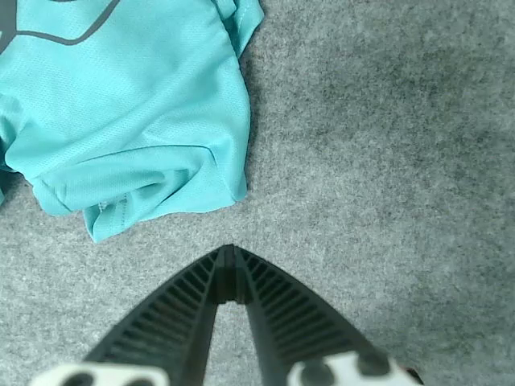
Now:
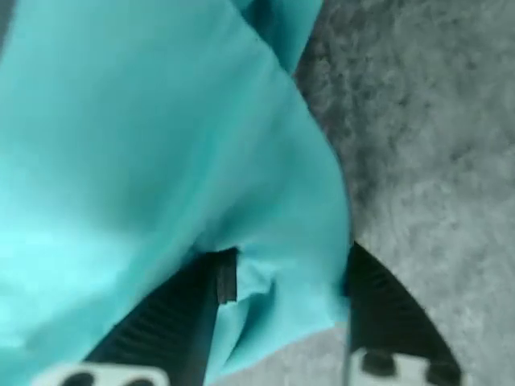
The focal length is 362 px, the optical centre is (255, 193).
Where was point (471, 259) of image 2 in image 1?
[321, 205]
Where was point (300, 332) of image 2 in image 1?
[207, 201]
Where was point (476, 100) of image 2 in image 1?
[333, 106]
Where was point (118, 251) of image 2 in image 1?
[135, 97]
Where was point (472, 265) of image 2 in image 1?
[321, 210]
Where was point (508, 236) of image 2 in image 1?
[344, 197]
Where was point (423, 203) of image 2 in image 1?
[298, 156]
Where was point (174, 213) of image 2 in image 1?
[165, 88]
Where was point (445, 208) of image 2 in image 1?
[309, 164]
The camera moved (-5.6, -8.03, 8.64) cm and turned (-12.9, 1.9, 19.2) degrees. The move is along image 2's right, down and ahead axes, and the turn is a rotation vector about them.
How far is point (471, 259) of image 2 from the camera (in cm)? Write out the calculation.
Same point in image 1: (321, 205)
Lens distortion: small
With the camera's turn undone = (321, 205) rotated by (12.9, -1.9, -19.2) degrees = (297, 103)
Disparity in x = 297 - 471 = -174 px
Pixels from centre = 297 - 255 = 42 px
Depth = (focal length × move right - pixels from centre × move ahead) / disparity = (362 × (-5.6) - 42 × 8.64) / (-174) = (-2027.2 - 362.88) / (-174) = -2390.08 / (-174) = 13.7 cm
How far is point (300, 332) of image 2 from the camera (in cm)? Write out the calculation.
Same point in image 1: (207, 201)
Lens distortion: small
With the camera's turn undone = (207, 201) rotated by (12.9, -1.9, -19.2) degrees = (186, 138)
Disparity in y = 138 - 332 = -194 px
Pixels from centre = 138 - 193 = -55 px
Depth = (focal length × move down - pixels from centre × move ahead) / disparity = (362 × (-8.03) - (-55) × 8.64) / (-194) = (-2906.86 - (-475.2)) / (-194) = -2431.66 / (-194) = 12.5 cm
